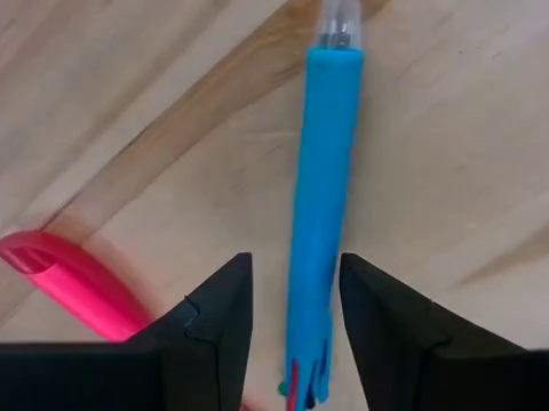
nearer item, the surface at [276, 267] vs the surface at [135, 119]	The surface at [135, 119].
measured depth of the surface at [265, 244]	0.115 meters.
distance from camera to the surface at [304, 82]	0.093 meters.
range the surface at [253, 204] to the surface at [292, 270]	0.023 meters.
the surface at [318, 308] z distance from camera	0.115 meters.
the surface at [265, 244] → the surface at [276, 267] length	0.009 meters.
